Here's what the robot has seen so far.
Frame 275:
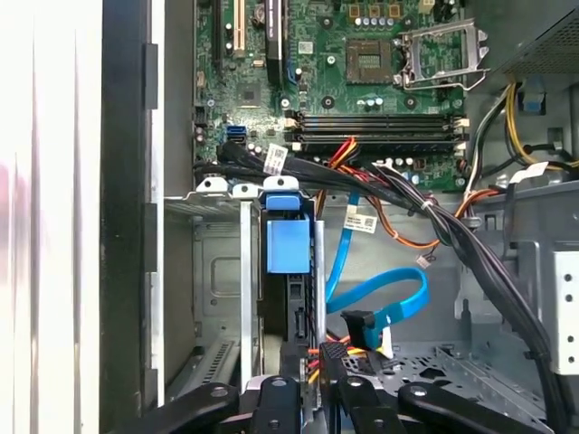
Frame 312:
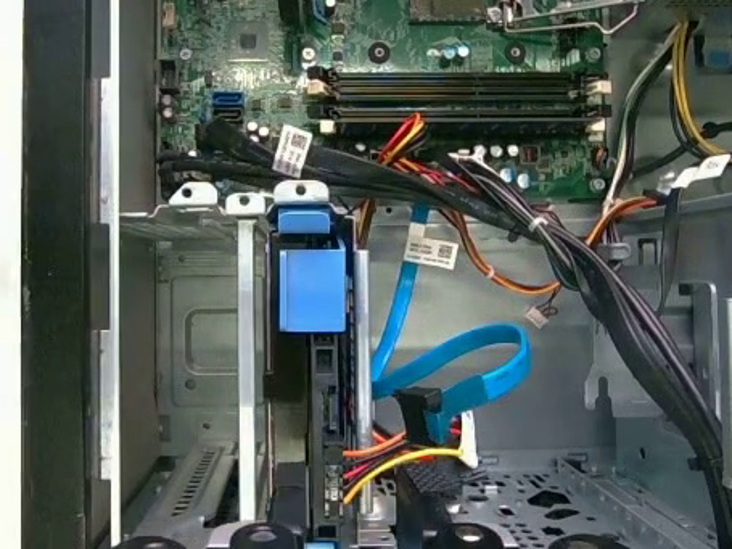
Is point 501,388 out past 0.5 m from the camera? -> No
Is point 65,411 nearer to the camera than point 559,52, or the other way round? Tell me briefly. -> Closer: point 65,411
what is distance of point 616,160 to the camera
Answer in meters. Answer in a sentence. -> Its depth is about 0.355 m.
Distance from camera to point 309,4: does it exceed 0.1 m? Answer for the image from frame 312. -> Yes
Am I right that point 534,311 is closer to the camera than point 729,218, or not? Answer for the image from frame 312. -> No
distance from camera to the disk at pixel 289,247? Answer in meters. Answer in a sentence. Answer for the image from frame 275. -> That's 0.178 m.
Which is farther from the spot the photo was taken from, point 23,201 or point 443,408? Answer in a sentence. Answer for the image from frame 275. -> Point 23,201 is the farther one.
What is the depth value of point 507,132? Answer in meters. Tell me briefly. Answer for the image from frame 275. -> 0.306 m, roughly.
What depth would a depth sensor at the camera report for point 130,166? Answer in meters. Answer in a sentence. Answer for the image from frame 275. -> The depth is 0.162 m.
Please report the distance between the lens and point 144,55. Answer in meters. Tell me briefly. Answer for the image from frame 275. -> Somewhere near 0.165 m.
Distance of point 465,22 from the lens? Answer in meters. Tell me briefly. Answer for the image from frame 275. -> Approximately 0.305 m.
